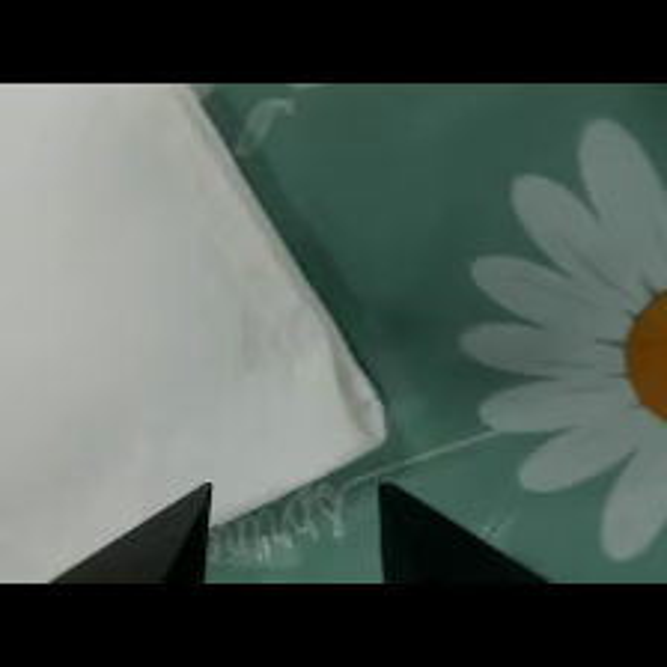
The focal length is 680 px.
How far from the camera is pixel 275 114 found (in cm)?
21.3

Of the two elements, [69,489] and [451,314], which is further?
[69,489]

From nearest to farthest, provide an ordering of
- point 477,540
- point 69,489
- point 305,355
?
1. point 477,540
2. point 305,355
3. point 69,489

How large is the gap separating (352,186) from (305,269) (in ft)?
0.112

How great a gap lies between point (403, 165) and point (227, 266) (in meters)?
0.080

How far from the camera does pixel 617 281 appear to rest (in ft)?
0.550

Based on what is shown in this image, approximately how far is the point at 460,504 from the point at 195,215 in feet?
0.450

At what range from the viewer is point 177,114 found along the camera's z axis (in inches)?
9.35

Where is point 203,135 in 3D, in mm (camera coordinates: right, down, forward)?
(-29, -81, 234)

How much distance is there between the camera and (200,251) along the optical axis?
0.832ft

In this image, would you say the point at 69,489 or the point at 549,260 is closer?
the point at 549,260

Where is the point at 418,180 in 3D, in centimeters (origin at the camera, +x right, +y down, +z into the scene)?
(3.6, -5.3, 19.1)

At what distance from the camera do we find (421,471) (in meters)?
0.226

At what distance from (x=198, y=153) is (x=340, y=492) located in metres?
0.132

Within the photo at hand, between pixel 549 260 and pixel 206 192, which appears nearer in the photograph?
pixel 549 260

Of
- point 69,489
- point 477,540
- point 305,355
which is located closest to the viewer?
point 477,540

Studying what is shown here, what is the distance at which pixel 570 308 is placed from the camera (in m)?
0.177

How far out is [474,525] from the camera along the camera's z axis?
0.220m

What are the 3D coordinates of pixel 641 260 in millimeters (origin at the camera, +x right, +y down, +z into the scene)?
(84, -26, 163)

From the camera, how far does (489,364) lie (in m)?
0.197

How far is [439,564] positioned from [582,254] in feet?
0.280

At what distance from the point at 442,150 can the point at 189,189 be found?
0.329 ft

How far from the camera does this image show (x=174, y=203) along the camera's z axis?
25.4cm
